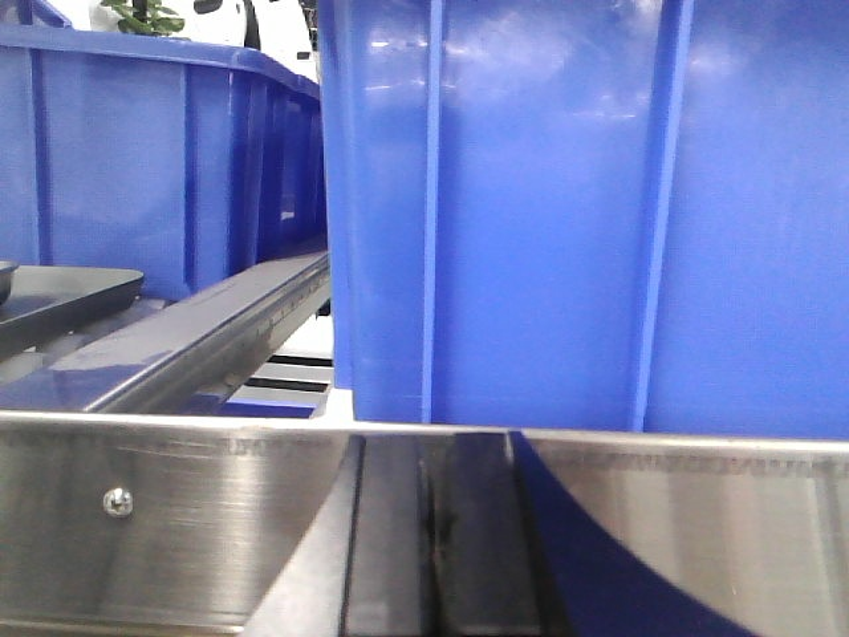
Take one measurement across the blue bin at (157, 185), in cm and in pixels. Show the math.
Actual size ≈ 16.7 cm
Opposite edges: (148, 294), (170, 40)
Size in pixels = √((170 − 148)² + (294 − 40)²) = 255 px
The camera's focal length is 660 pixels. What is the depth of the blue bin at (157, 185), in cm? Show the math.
Distance from the camera = focal length × actual size ÷ size in pixels = 660 × 16.7 ÷ 255 = 43.2 cm
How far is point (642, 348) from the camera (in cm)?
21.2
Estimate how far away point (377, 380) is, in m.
0.230
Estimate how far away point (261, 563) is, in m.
0.202
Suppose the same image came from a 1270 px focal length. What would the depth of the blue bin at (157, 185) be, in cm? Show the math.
Distance from the camera = focal length × actual size ÷ size in pixels = 1270 × 16.7 ÷ 255 = 83.2 cm
